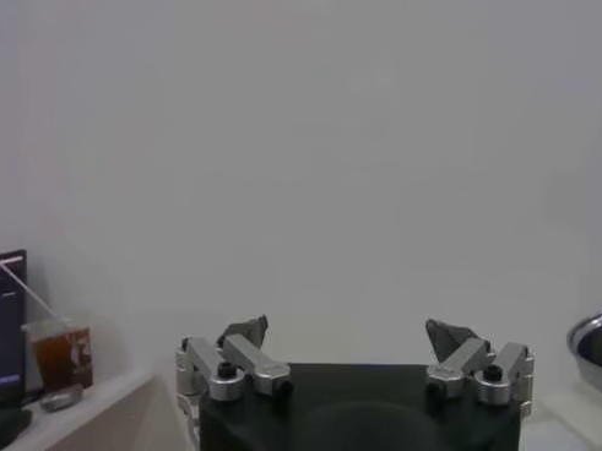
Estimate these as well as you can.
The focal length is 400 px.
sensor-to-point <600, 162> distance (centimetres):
60
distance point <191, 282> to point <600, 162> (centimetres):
70
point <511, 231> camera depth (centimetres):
62
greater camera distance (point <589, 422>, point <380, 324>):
point <380, 324>
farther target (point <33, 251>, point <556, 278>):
point <33, 251>
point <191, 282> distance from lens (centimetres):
70
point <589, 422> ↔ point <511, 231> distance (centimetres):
41
